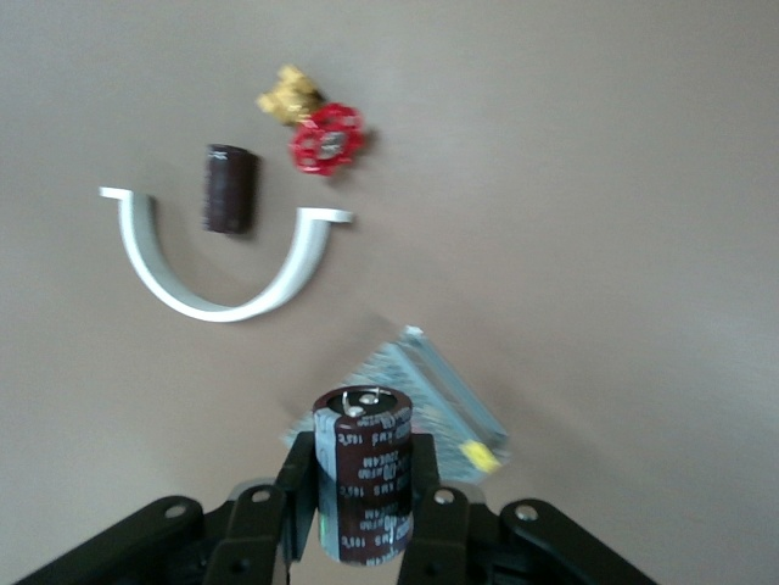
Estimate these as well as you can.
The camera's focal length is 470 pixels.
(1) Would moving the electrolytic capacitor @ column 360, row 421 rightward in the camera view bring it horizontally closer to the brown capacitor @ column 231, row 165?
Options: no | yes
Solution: no
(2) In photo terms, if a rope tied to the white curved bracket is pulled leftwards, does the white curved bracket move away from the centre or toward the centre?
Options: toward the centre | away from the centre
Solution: away from the centre
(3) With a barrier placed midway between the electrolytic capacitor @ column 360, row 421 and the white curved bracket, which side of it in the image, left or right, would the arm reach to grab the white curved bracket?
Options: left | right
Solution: left
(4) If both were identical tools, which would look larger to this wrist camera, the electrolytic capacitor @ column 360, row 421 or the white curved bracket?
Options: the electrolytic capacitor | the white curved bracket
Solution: the electrolytic capacitor
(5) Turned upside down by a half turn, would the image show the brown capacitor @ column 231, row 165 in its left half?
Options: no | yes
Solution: no
